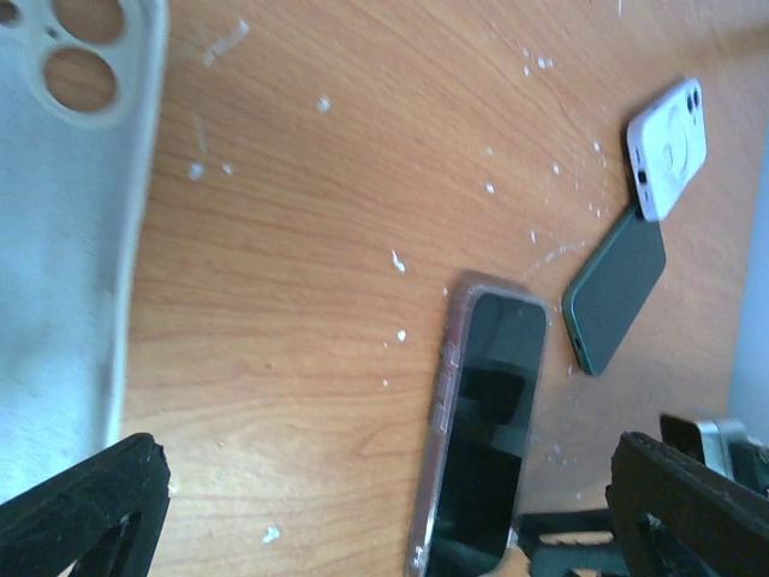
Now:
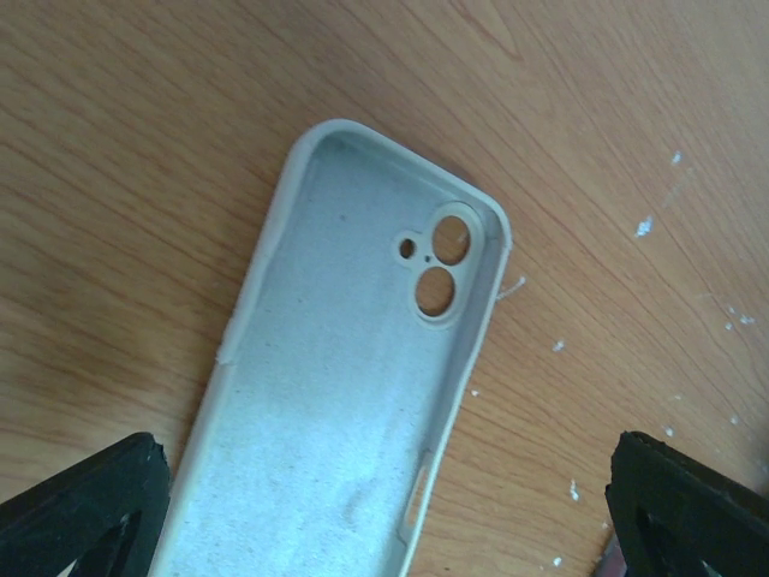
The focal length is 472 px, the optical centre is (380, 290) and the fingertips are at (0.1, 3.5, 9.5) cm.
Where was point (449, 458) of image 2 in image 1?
[220, 248]
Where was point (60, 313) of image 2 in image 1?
out of view
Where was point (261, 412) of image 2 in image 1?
out of view
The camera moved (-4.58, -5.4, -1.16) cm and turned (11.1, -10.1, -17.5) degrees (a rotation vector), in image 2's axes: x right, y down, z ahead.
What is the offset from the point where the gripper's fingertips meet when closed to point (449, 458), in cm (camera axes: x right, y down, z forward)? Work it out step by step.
Same point in image 1: (220, 248)
Lens distortion: small
With the camera's turn undone = (220, 248) rotated by (-11.1, 10.1, 17.5) degrees = (313, 307)
Disparity in y = 307 − 458 = -151 px
Pixels from centre = 307 − 290 = 17 px
Depth = (focal length × move down − pixels from centre × move ahead) ÷ disparity = (472 × (-5.4) − 17 × (-1.16)) ÷ (-151) = (-2548.8 − (-19.72)) ÷ (-151) = -2529.08 ÷ (-151) = 16.7 cm
Right of the camera = (x − centre x) × depth ÷ focal length = (449 − 380) × 16.7 ÷ 472 = 2.4 cm
Down from the camera = (y − centre y) × depth ÷ focal length = (458 − 290) × 16.7 ÷ 472 = 5.9 cm
From the fingertips = (right, down, depth) − fingertips = (2.4, 5.9, 16.7) − (0.1, 3.5, 9.5) = (2.3, 2.4, 7.2) cm
Between the fingers? no
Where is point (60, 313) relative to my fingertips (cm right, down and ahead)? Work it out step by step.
Same point in image 1: out of view, so can't triangulate
Depth ≈ 10.4 cm
Right of the camera = (x − centre x) × depth ÷ focal length = (60 − 380) × 10.4 ÷ 472 = -7.1 cm
Down from the camera = (y − centre y) × depth ÷ focal length = (313 − 290) × 10.4 ÷ 472 = 0.5 cm
From the fingertips = (right, down, depth) − fingertips = (-7.1, 0.5, 10.4) − (0.1, 3.5, 9.5) = (-7.2, -3.0, 0.9) cm
Between the fingers? no
